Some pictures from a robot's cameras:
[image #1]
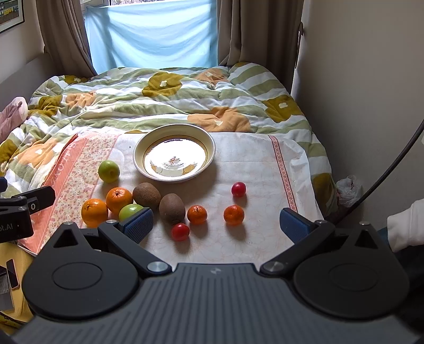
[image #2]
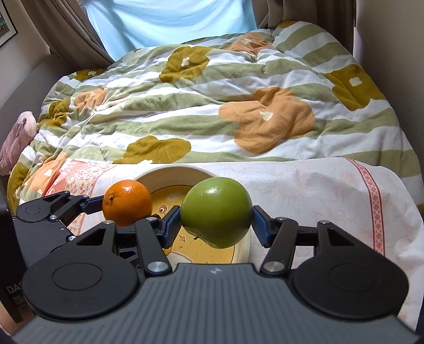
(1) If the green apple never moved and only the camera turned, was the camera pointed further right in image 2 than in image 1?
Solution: No
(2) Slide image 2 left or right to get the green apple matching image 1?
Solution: Left
